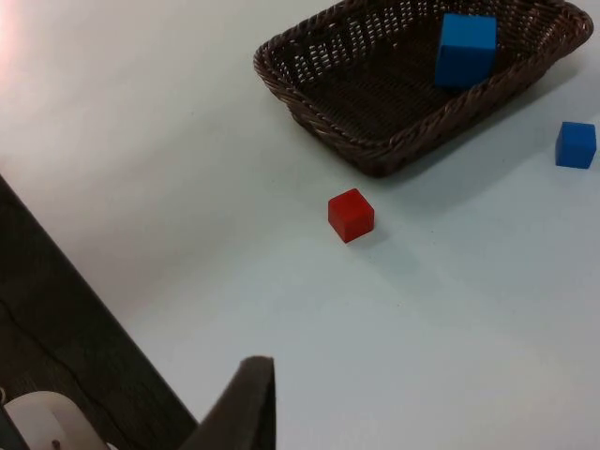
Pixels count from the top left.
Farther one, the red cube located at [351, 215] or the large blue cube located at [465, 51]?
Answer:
The large blue cube
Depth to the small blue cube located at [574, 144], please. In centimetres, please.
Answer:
Roughly 50.4 cm
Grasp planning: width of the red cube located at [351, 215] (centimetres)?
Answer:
Roughly 3.8 cm
